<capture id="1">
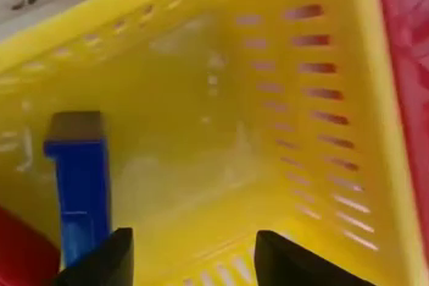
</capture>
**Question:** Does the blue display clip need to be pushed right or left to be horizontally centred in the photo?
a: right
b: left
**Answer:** a: right

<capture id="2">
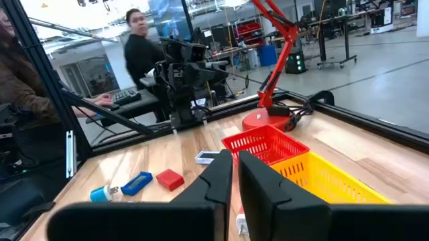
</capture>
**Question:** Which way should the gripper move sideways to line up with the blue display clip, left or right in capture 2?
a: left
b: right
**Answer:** a: left

